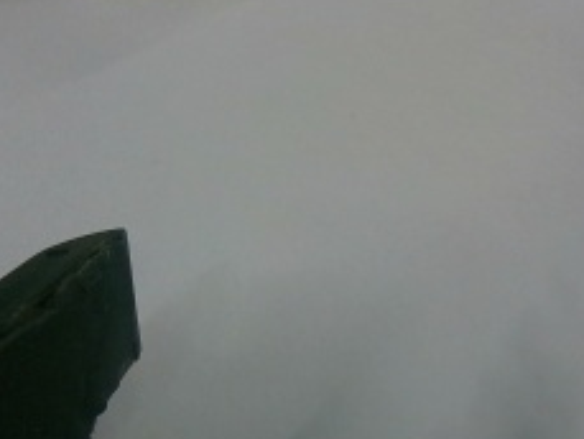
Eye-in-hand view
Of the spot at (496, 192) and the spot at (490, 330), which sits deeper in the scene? I'd go with the spot at (496, 192).
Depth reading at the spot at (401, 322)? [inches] Looks like 6.0 inches.
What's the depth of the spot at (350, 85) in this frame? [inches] 8.9 inches from the camera.
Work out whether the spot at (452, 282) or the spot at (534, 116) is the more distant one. The spot at (534, 116) lies farther out.
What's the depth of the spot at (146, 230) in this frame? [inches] Around 6.9 inches.
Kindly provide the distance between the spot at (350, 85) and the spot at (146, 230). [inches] Estimated: 4.0 inches.
